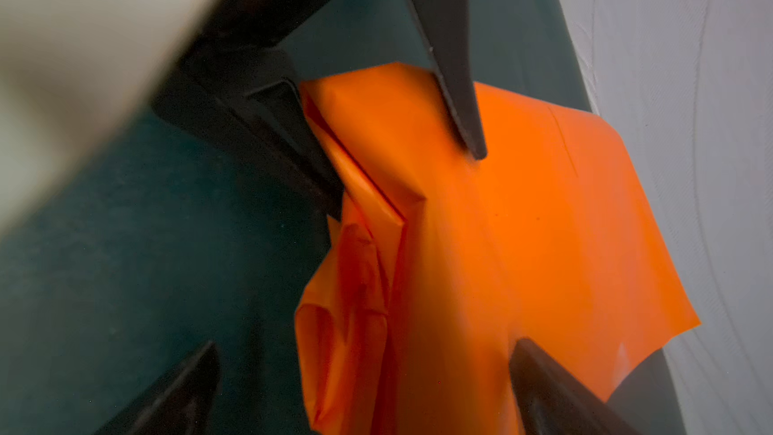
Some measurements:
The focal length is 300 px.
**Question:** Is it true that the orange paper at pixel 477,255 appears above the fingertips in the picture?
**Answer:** yes

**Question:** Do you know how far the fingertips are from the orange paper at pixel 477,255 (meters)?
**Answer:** 0.051

